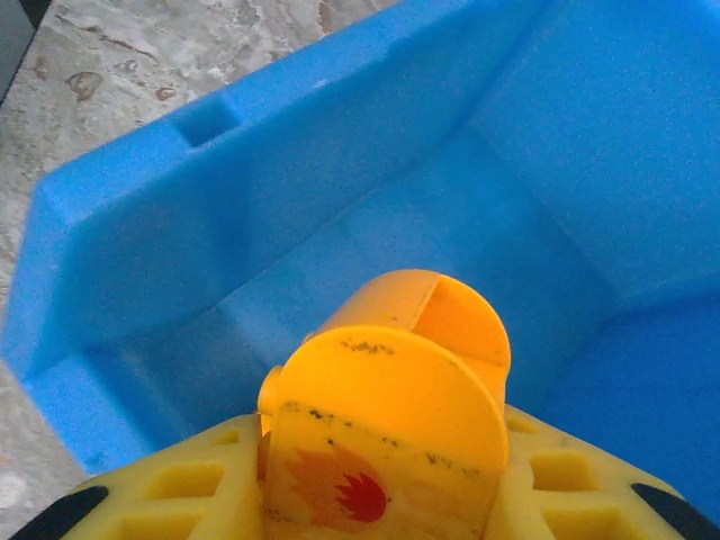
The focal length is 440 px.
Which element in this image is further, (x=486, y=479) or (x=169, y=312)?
(x=169, y=312)

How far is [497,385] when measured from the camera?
3.02 inches

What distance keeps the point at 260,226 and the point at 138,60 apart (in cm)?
13.0

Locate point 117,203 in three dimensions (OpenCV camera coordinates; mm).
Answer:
(-44, -12, 79)

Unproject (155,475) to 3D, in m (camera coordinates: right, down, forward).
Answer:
(-0.031, 0.031, 0.066)

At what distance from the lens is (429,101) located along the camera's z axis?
160 millimetres

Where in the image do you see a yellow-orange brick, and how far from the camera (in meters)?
[388, 417], 0.065 meters

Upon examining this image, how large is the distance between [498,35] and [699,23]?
0.217 feet

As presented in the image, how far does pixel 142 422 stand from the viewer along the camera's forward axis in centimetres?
12.2

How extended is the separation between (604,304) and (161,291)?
8.42 inches

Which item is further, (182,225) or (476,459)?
(182,225)

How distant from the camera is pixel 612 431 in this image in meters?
0.150

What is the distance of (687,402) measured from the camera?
0.448 feet

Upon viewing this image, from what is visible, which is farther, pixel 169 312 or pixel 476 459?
pixel 169 312

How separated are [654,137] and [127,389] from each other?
0.215 metres

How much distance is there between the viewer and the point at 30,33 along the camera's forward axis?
0.643ft

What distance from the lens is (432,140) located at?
0.209 meters

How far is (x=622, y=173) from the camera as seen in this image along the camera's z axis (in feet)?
0.643
